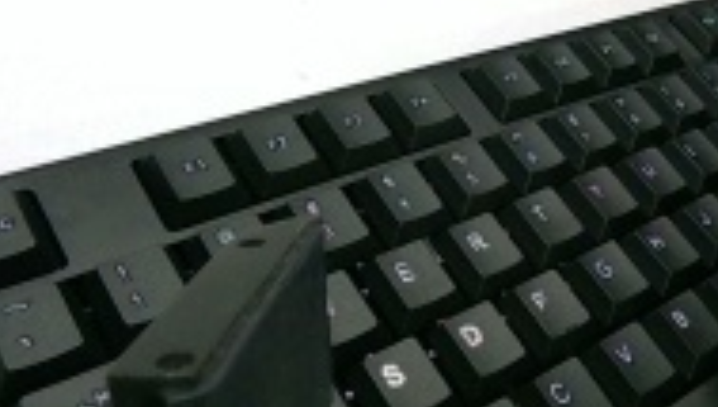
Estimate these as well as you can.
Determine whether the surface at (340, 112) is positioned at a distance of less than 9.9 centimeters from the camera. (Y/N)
N

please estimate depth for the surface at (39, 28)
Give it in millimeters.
226 millimeters

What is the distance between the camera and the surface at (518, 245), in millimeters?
186 millimeters

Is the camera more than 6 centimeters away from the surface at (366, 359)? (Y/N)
Y

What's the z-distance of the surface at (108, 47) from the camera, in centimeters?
22.6 centimeters

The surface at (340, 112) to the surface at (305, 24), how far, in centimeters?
6.2 centimeters

